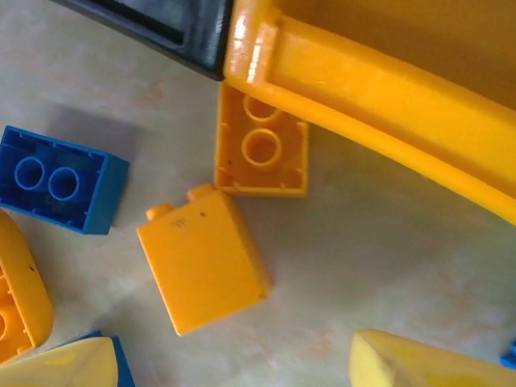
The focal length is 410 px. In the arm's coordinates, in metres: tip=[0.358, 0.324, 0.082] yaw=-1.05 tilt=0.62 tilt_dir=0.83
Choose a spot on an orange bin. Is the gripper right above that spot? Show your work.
Orange bin: pixel (411, 49)
Going straight down, the gripper lands at: (266, 313)
Offset right in the image: about 0.059 m
Offset up in the image: about 0.097 m
Image right, in the arm's axes = (cos(yaw), sin(yaw)) = (cos(-1.05), sin(-1.05)) = (0.498, -0.867)
Image up, in the arm's axes = (-sin(yaw), cos(yaw)) = (0.867, 0.498)
Move = offset right * image right + offset up * image up = 0.059 * (0.498, -0.867) + 0.097 * (0.867, 0.498) = (0.113, -0.003) m
New position = tip + move = (0.358, 0.324) + (0.113, -0.003) = (0.471, 0.321) m
Length of the move = sqrt(0.113^2 + (-0.003)^2) = 0.113 m
Lined up (within 0.02 m)? 0.113 >= 0.02, so no
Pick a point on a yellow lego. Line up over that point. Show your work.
Yellow lego: pixel (211, 274)
Going straight down, the gripper lands at: (266, 313)
Offset right in the image: about -0.013 m
Offset up in the image: about 0.016 m
Image right, in the arm's axes = (cos(yaw), sin(yaw)) = (cos(-1.05), sin(-1.05)) = (0.498, -0.867)
Image up, in the arm's axes = (-sin(yaw), cos(yaw)) = (0.867, 0.498)
Move = offset right * image right + offset up * image up = -0.013 * (0.498, -0.867) + 0.016 * (0.867, 0.498) = (0.007, 0.019) m
New position = tip + move = (0.358, 0.324) + (0.007, 0.019) = (0.365, 0.343) m
Length of the move = sqrt(0.007^2 + 0.019^2) = 0.02025 m
Lined up to begin with (within 0.02 m)? 0.02025 >= 0.02, so no
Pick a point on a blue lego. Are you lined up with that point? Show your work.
Blue lego: pixel (60, 183)
Going straight down, the gripper lands at: (266, 313)
Offset right in the image: about -0.076 m
Offset up in the image: about 0.052 m
Image right, in the arm's axes = (cos(yaw), sin(yaw)) = (cos(-1.05), sin(-1.05)) = (0.498, -0.867)
Image up, in the arm's axes = (-sin(yaw), cos(yaw)) = (0.867, 0.498)
Move = offset right * image right + offset up * image up = -0.076 * (0.498, -0.867) + 0.052 * (0.867, 0.498) = (0.007, 0.092) m
New position = tip + move = (0.358, 0.324) + (0.007, 0.092) = (0.365, 0.416) m
Length of the move = sqrt(0.007^2 + 0.092^2) = 0.092 m
Lined up (within 0.02 m)? 0.092 >= 0.02, so no
